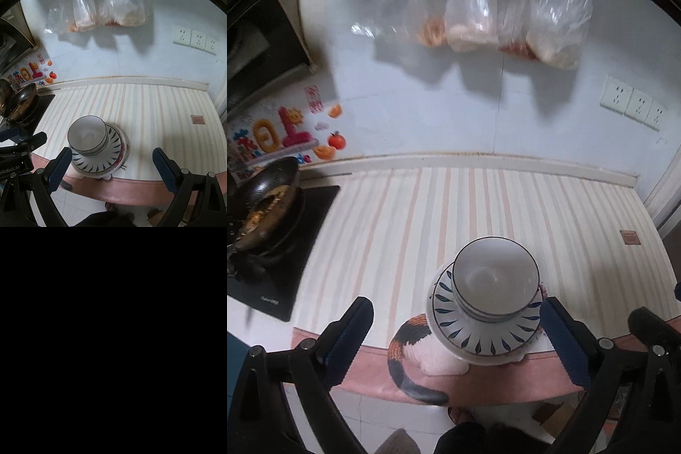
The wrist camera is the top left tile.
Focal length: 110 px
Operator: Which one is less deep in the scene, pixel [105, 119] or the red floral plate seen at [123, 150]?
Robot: The red floral plate seen at [123, 150].
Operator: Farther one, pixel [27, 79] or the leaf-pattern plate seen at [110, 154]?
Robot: Pixel [27, 79].
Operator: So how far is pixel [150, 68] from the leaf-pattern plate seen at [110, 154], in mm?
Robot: 433 mm.
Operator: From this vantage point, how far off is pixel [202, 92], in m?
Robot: 0.466 m.
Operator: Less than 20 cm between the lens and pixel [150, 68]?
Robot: No.
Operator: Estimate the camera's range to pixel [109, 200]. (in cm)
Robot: 26.0 cm.
